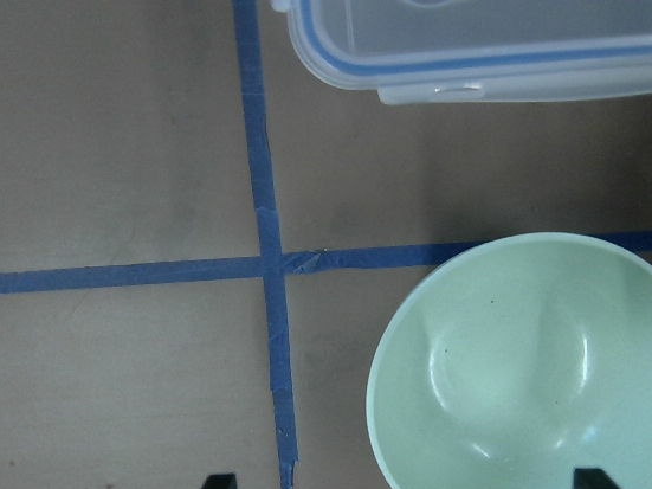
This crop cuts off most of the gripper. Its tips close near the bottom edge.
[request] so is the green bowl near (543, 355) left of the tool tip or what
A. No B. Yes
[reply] A. No
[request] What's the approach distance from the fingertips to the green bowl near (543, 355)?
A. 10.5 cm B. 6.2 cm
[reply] A. 10.5 cm
